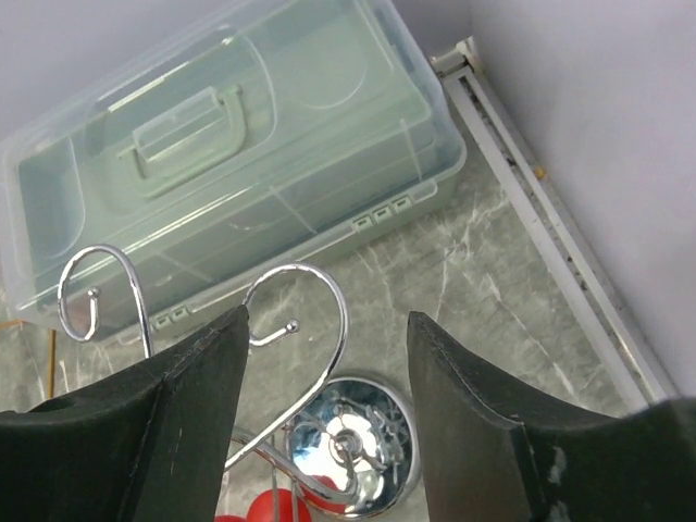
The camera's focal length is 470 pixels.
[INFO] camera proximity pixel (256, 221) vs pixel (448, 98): Pixel (256, 221).
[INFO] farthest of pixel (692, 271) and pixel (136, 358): Pixel (136, 358).
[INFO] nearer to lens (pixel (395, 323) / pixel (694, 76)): Pixel (694, 76).
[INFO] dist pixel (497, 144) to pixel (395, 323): 24.5 centimeters.
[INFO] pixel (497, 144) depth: 55.8 centimeters.
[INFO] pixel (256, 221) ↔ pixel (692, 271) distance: 33.5 centimeters.
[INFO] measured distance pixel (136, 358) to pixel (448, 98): 50.6 centimeters.
